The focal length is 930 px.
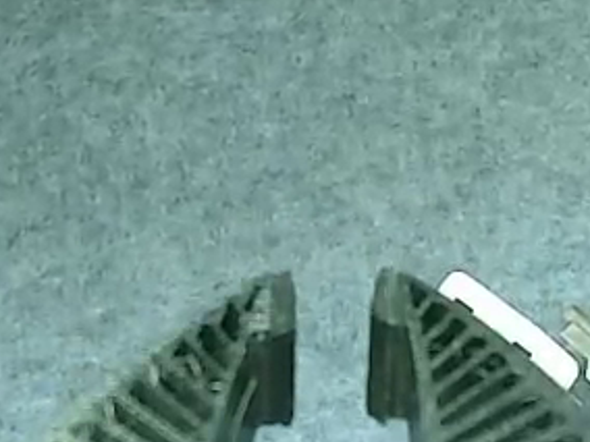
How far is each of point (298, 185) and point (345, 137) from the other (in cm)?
2.3

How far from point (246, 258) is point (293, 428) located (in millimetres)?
56

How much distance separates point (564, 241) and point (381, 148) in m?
0.069

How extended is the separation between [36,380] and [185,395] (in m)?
0.211

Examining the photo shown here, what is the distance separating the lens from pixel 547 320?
307 mm

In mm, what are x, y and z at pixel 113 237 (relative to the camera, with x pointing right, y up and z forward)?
(-59, -5, 315)

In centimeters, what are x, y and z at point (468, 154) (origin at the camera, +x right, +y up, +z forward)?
(5.9, 2.3, 31.7)

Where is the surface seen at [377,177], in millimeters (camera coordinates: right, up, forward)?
(28, 15, 316)

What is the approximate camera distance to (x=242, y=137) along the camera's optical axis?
1.048 feet

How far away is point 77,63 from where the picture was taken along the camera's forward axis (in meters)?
0.325

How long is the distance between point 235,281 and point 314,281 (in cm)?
2.6

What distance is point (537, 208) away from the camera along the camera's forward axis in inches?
12.35

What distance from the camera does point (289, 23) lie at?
0.326 metres

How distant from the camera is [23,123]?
322 millimetres

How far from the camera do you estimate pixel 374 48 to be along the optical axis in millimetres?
324

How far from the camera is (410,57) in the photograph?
323 mm

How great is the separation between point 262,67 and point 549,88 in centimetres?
10.1

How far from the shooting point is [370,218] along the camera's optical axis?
1.030 feet
